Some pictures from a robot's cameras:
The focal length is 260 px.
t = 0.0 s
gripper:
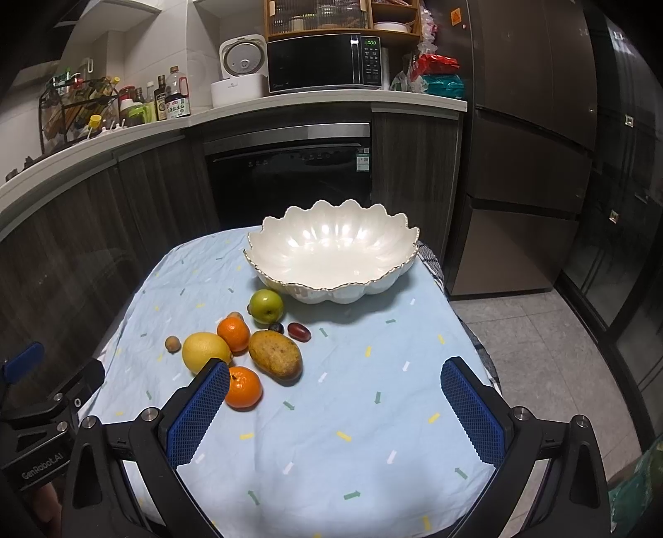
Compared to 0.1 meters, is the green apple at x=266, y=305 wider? No
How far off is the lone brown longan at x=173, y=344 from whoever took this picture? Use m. About 0.299 meters
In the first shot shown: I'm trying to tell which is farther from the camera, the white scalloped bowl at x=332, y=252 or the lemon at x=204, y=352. The white scalloped bowl
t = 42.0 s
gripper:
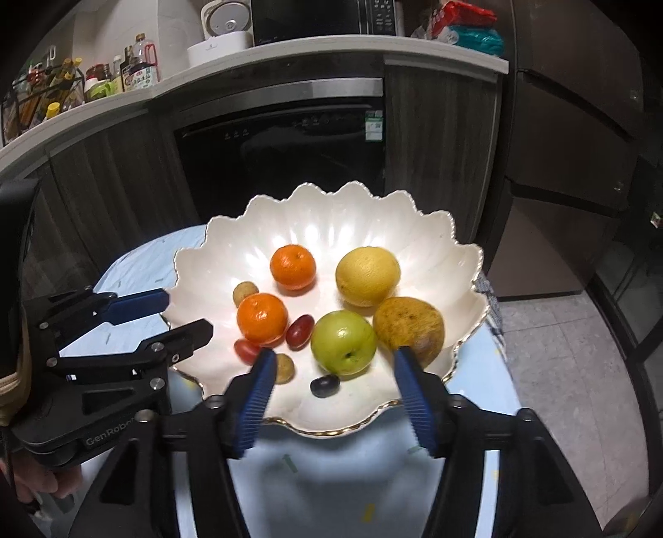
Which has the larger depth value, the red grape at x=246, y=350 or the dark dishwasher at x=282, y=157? The dark dishwasher
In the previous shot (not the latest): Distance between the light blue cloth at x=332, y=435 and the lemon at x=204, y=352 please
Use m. About 0.168 meters
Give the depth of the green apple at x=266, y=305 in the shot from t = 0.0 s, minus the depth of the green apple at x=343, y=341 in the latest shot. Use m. 0.161 meters
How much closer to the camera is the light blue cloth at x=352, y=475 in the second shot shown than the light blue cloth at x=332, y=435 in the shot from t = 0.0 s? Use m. 0.080 meters
